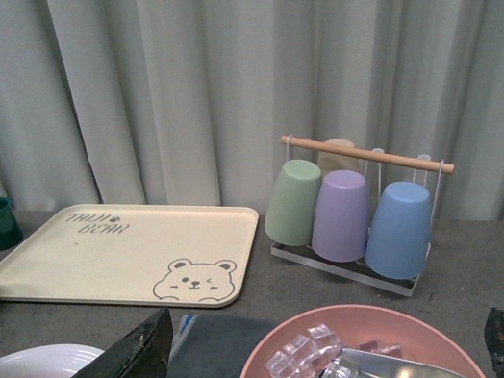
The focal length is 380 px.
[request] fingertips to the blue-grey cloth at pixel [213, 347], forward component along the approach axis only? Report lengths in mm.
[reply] 240 millimetres.
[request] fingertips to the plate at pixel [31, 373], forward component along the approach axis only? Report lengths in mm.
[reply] 193 millimetres.
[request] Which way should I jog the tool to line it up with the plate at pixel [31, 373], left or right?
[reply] Left.
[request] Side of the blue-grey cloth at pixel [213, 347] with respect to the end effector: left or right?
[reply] Left.
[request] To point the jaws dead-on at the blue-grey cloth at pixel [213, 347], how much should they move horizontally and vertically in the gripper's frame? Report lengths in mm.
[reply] Left: 97 millimetres and down: 268 millimetres.
